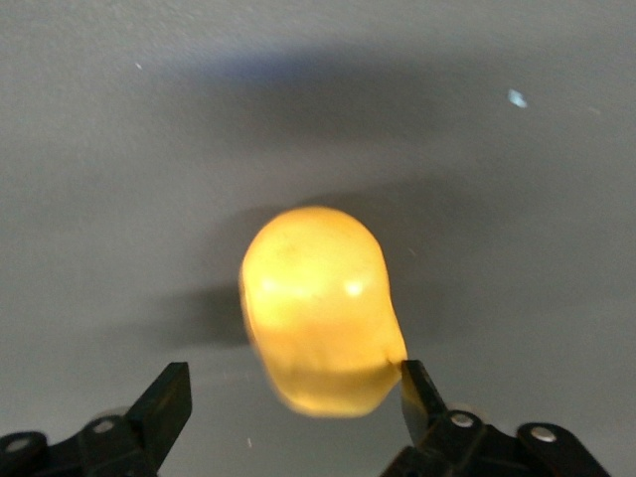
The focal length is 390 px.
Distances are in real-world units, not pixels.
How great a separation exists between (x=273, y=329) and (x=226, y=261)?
1.64 inches

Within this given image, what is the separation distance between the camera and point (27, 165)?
0.14 meters

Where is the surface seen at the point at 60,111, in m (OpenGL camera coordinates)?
(-0.089, 0.045, -0.130)

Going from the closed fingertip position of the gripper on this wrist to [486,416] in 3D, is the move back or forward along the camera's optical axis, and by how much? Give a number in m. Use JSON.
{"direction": "forward", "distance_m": 0.062}

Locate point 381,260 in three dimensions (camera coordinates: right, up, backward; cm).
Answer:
(2.2, -0.7, -14.2)

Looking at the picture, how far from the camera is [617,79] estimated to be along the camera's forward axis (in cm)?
14.1

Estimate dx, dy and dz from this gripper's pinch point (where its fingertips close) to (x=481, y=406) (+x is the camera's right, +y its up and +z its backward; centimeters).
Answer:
(10.3, -3.3, -5.7)

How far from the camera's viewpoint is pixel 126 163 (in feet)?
0.46

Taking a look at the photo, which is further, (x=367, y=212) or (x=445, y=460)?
(x=367, y=212)

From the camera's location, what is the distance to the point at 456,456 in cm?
9.0

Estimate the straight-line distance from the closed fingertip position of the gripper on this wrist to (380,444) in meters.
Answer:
0.10

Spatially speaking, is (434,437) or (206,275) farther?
(206,275)

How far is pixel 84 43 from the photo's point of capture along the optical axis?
121 millimetres

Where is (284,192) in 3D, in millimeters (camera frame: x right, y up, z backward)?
(-14, 20, -150)

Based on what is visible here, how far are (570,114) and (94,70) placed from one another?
17.1cm

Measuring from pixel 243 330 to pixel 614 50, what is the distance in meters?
0.18

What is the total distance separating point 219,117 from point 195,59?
0.78 inches

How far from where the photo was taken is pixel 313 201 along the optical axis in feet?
0.50

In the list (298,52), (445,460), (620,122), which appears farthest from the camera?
(620,122)

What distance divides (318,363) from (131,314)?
0.293 feet

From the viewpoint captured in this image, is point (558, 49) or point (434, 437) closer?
point (434, 437)

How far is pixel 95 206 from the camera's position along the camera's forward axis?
0.15 meters

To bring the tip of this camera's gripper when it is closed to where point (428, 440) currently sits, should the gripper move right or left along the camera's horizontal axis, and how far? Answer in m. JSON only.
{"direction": "right", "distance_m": 0.037}

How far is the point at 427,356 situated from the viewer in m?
0.20

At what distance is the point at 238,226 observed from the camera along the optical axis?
0.510ft

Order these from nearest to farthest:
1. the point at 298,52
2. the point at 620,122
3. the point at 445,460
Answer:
the point at 445,460
the point at 298,52
the point at 620,122

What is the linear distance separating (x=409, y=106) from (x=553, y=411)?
20.5cm
